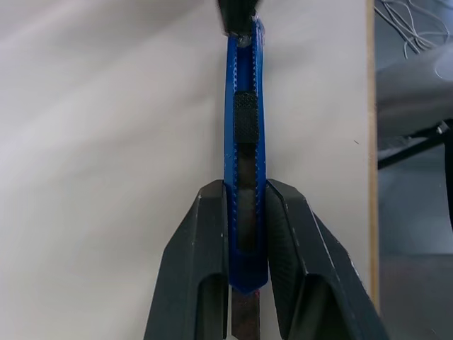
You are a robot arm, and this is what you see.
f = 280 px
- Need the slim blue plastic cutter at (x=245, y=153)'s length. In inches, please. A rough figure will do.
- 4 in.
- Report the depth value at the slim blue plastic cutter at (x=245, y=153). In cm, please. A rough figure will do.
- 9 cm.
